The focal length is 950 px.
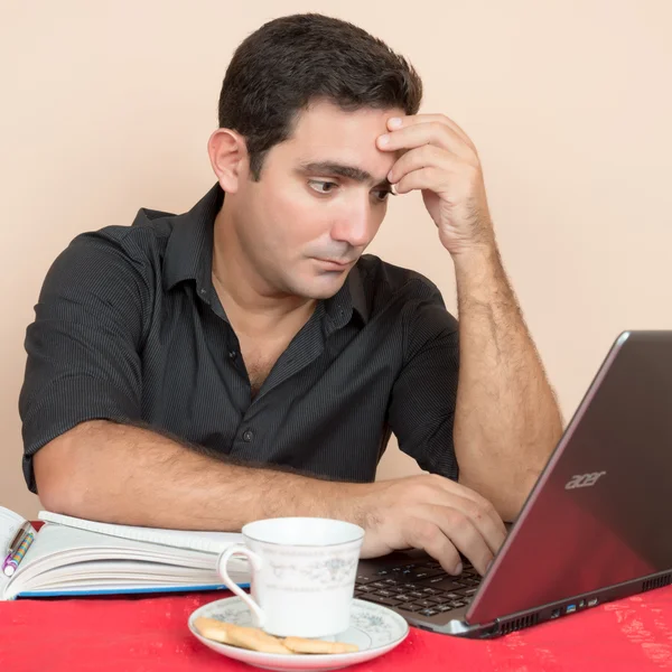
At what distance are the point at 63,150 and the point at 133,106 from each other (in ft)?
0.67

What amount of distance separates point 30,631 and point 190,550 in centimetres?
19

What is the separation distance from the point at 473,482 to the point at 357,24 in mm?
1385

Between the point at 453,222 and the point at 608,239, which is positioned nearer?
the point at 453,222

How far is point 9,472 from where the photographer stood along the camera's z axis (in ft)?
7.77

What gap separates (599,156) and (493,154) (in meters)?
0.29

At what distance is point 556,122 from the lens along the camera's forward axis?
2.52 metres

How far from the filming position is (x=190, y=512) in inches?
44.8

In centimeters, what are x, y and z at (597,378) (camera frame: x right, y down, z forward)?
(21, 3, 77)

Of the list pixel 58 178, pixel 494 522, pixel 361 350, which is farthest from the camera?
pixel 58 178

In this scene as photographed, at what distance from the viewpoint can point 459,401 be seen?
1.59 meters

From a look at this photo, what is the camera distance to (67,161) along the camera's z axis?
233 cm

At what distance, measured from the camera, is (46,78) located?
2.30 m

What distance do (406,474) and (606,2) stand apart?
137cm

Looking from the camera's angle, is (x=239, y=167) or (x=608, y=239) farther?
(x=608, y=239)

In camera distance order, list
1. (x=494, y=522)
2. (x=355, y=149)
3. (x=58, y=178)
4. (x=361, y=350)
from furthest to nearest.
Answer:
(x=58, y=178) → (x=361, y=350) → (x=355, y=149) → (x=494, y=522)

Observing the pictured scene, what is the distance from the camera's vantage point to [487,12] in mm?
2486

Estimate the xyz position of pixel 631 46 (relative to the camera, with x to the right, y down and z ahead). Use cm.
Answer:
(79, -77, 253)

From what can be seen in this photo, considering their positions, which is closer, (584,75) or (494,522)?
(494,522)

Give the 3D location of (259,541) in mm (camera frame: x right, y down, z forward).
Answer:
(-61, 164, 759)

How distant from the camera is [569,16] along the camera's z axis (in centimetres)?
251

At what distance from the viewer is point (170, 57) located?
236cm

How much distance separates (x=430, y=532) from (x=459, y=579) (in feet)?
0.20
